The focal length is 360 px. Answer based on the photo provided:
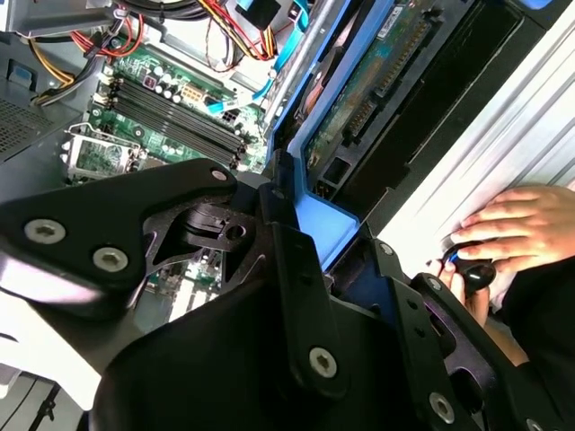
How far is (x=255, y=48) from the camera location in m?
0.287

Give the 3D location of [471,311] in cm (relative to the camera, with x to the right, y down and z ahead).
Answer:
(24.4, 12.8, 46.5)

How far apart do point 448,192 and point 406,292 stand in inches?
14.60

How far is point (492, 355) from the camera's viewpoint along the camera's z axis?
96mm

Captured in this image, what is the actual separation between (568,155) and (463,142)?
0.413ft

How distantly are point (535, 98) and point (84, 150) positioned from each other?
0.480 meters

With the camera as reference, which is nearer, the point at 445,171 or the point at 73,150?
the point at 73,150

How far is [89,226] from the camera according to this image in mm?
70

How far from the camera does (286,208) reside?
0.114 metres

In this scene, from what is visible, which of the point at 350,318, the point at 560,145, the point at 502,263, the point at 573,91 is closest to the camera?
the point at 350,318

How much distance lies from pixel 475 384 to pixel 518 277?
31.34 inches

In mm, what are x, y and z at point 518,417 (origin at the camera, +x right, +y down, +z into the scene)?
(53, 46, 80)

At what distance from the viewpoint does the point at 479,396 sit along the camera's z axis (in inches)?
3.65

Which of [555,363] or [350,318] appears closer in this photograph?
[350,318]

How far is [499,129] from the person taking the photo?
1.276ft

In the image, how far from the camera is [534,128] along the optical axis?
0.388 meters

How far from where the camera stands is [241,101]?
0.301 meters
